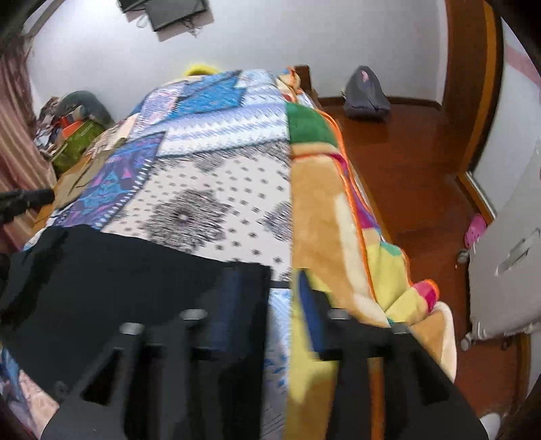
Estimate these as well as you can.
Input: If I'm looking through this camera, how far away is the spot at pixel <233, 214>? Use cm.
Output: Approximately 23.7 cm.
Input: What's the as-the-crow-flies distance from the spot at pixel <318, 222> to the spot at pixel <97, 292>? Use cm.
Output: I'd say 23.3 cm.
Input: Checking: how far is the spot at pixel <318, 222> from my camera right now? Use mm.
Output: About 213 mm.
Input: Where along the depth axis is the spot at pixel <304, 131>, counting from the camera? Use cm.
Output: 32.3 cm.
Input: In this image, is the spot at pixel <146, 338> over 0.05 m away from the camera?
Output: Yes
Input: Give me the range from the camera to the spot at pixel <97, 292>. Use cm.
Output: Roughly 14.3 cm from the viewpoint.
